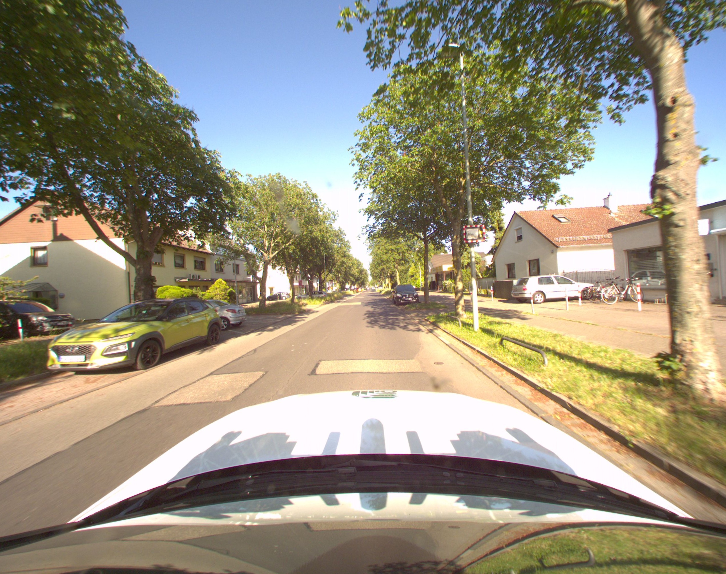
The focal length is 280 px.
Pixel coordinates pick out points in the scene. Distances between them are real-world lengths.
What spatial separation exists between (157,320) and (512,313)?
40.0 feet

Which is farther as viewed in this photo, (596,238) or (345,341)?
(596,238)

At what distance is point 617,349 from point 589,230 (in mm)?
17218

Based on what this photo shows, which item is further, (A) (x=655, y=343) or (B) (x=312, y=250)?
(B) (x=312, y=250)

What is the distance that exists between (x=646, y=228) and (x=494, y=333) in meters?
10.4

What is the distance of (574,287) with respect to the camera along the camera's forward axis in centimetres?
1395

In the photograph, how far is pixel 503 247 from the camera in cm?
2399

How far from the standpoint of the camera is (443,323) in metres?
9.64

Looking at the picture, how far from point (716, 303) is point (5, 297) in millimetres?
26220

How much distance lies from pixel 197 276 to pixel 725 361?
1268 inches

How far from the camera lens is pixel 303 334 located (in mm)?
9581

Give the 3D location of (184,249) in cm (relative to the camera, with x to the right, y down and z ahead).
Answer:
(-1696, -351, 2679)

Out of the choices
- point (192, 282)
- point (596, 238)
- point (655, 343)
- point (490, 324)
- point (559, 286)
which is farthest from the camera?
point (192, 282)

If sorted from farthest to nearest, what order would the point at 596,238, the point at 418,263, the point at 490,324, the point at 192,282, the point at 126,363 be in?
the point at 418,263, the point at 192,282, the point at 596,238, the point at 490,324, the point at 126,363

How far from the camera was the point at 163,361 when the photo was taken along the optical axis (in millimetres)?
7059

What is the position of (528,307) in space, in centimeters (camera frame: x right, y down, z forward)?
(781, 95, 1286)

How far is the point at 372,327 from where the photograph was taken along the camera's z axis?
34.1 feet

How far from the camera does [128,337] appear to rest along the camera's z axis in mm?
6122

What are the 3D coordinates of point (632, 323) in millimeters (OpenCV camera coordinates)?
(7342, 966, 7344)

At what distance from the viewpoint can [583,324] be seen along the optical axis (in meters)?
7.85

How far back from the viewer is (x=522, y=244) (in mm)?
20876

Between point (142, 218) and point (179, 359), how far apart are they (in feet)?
20.2

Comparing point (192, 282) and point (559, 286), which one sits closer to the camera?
point (559, 286)
